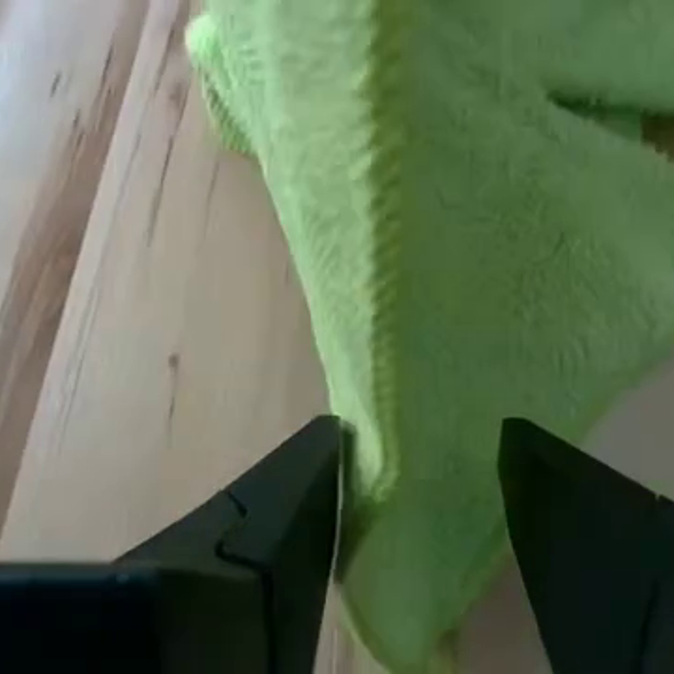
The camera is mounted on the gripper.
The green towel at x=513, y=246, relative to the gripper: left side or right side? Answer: Right for the green towel at x=513, y=246.
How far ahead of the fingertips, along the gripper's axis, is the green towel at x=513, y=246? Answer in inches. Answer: 1.3 in.
